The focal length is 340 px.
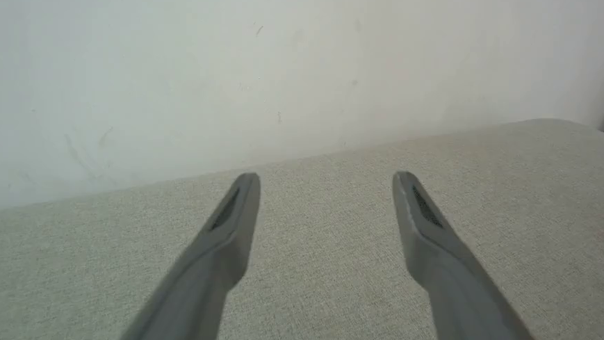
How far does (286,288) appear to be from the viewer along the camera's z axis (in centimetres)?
24.7

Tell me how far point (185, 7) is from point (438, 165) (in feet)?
1.14

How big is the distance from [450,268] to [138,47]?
0.43 metres

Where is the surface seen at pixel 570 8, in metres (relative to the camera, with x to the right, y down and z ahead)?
(0.552, -0.330, 0.610)

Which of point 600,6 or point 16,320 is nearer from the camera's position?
point 16,320

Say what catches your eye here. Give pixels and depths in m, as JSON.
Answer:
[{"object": "scuffed white wall", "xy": [245, 30], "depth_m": 0.431}]

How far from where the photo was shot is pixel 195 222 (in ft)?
1.02

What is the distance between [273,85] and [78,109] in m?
0.24

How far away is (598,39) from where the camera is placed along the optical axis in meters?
0.70

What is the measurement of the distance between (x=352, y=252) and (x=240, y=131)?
0.977 feet

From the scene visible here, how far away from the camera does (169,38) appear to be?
40.8cm

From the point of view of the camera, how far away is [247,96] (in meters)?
0.48

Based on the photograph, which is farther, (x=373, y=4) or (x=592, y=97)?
(x=592, y=97)

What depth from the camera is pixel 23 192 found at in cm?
45.7

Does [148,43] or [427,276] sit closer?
[427,276]

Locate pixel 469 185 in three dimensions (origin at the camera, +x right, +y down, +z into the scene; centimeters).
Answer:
(17.8, 1.8, 35.2)

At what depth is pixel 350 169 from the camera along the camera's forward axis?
0.38 meters

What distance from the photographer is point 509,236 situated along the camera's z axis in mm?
287
